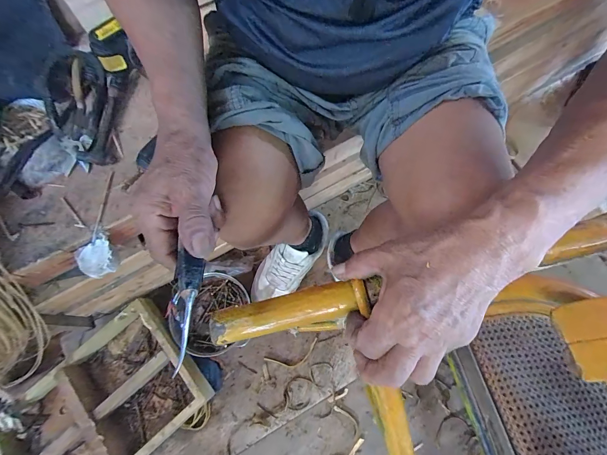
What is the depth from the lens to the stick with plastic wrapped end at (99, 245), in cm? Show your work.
Opposite edges: (111, 172), (115, 271)
Real size parallel to the image plane ≈ 15.3 cm
Size in pixels = √((115 − 111)² + (271 − 172)²) = 99 px
Focal length ≈ 300 px
Depth = focal length × real size / size in pixels = 300 × 15.3 / 99 = 46.4 cm
